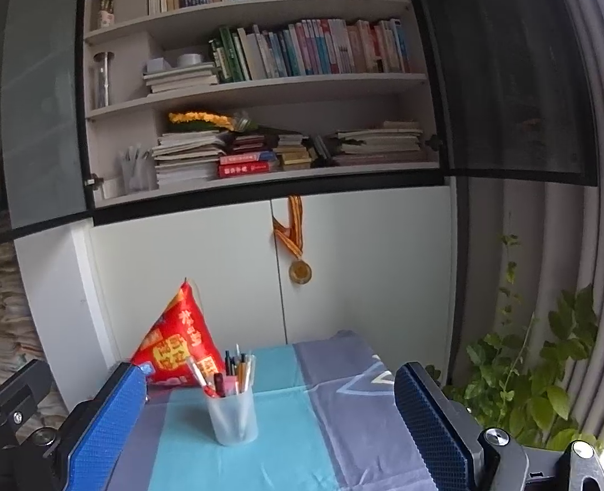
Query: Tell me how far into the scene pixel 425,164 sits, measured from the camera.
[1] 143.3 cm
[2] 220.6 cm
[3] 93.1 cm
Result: [3]
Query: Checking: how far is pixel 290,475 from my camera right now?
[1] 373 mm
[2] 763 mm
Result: [1]
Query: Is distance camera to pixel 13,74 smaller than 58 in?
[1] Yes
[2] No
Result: [1]
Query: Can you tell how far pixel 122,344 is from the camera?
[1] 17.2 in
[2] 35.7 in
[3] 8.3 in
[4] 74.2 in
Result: [2]
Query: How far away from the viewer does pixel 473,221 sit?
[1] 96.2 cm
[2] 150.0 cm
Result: [1]
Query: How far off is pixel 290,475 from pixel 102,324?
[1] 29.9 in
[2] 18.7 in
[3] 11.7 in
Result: [1]
